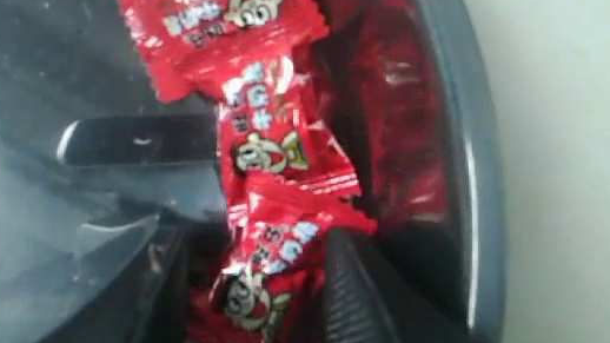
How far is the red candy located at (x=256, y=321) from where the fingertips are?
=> ~1.2 cm.
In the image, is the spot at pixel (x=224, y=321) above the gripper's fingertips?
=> No.
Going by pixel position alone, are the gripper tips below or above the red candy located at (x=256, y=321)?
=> Above.
